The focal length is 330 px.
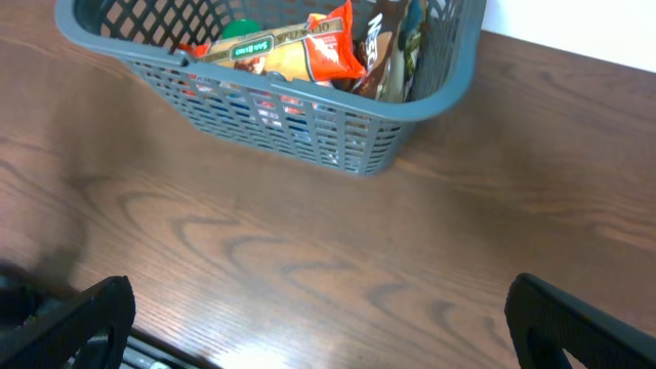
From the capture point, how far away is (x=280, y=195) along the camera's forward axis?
55.8cm

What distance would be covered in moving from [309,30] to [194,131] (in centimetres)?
29.7

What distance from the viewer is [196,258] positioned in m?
0.526

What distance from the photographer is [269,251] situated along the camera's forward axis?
0.526 m

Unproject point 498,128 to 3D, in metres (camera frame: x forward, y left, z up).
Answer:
(0.587, -0.308, 0.097)

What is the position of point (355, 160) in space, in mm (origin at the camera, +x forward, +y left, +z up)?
(482, -44, 33)

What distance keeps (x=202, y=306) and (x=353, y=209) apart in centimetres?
27.6

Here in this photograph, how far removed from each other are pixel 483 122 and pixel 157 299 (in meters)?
0.619

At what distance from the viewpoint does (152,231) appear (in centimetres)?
54.4

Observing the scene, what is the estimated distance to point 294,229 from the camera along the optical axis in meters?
0.537

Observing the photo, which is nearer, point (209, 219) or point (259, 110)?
point (259, 110)

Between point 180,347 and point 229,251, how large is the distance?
151 mm

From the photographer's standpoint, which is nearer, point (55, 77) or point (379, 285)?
point (379, 285)

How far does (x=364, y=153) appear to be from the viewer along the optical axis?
437 mm

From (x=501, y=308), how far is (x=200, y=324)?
1.463 feet

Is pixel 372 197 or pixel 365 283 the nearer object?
pixel 365 283

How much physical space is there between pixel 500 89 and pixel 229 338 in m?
0.631

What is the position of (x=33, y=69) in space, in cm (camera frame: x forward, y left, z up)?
(67.0, 59.3, 23.2)

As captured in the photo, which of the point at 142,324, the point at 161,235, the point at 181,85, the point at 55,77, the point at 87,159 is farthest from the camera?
the point at 55,77

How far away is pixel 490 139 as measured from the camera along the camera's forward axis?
58.1cm

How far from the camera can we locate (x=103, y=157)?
594mm

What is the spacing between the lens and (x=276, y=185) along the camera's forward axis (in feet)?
1.853

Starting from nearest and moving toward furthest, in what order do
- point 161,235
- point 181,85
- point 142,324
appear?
1. point 181,85
2. point 142,324
3. point 161,235
